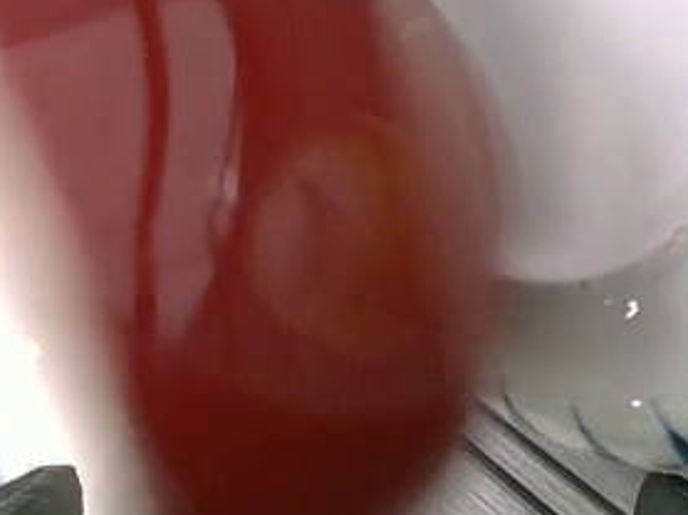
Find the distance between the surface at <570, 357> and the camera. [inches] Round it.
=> approximately 5 in
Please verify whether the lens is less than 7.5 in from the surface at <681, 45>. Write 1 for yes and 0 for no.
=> 1
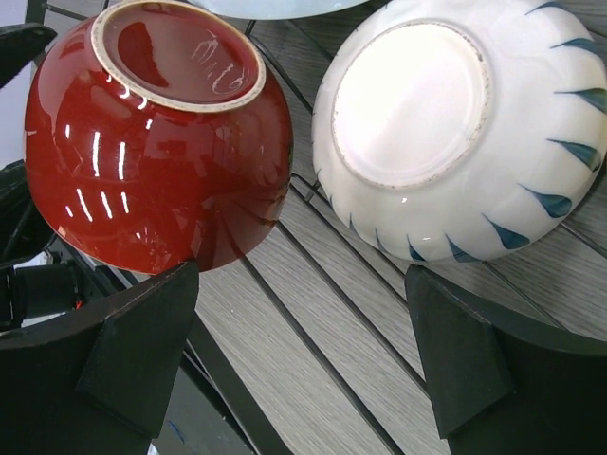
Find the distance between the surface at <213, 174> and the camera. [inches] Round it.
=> approximately 5 in
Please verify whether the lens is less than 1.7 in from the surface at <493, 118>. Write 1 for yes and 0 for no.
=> 0
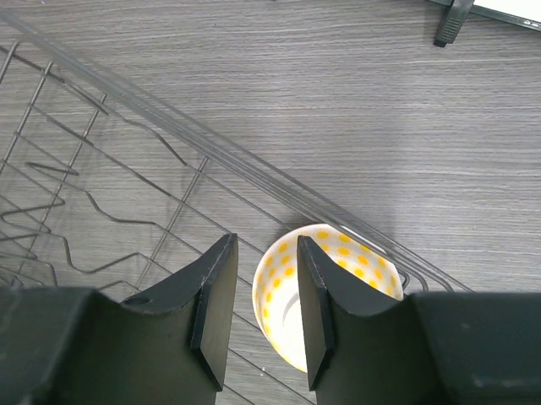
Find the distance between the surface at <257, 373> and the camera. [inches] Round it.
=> approximately 12 in
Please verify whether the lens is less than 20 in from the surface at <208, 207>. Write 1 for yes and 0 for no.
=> 1
